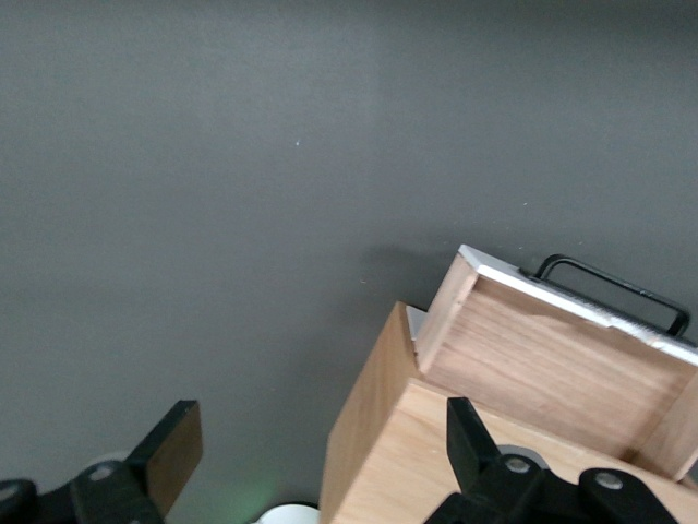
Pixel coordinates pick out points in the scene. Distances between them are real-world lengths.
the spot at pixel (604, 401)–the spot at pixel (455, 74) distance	42.5 cm
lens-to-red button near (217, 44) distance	not in this picture
